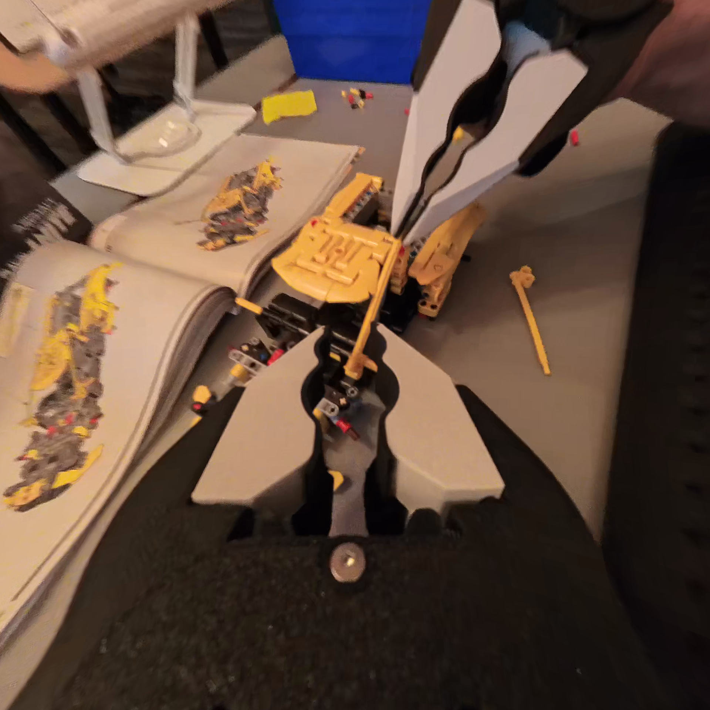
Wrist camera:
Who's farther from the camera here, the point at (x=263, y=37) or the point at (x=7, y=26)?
point at (x=263, y=37)
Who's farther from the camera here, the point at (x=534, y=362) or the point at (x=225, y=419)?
point at (x=534, y=362)
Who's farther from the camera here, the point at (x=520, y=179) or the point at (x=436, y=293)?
point at (x=520, y=179)
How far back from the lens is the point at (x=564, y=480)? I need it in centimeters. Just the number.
16.8
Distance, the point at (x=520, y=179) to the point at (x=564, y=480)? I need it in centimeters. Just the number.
28.6
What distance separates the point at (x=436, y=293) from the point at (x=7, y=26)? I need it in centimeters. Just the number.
38.5
